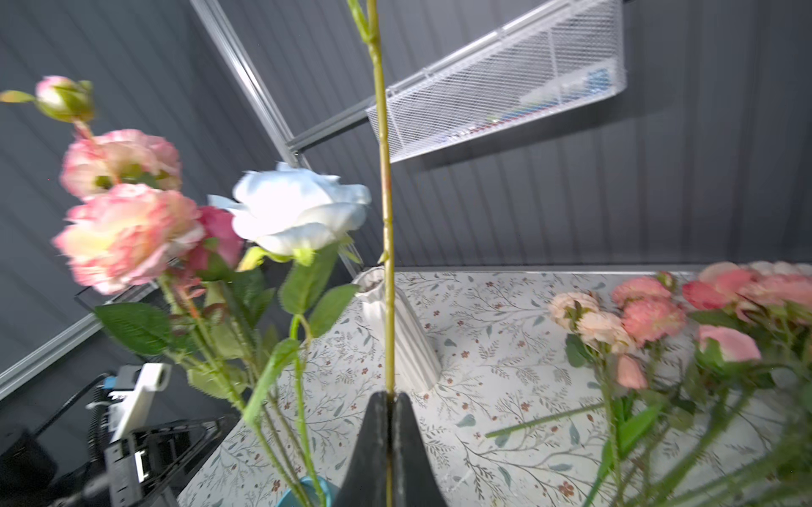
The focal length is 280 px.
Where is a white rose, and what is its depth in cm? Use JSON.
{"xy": [294, 212], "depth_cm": 15.7}
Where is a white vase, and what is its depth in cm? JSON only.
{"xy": [415, 356], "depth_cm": 50.8}
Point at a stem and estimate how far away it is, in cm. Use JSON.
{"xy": [590, 407], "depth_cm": 40.9}
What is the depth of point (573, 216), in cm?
59.2
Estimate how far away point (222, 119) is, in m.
0.774
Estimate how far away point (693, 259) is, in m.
0.525
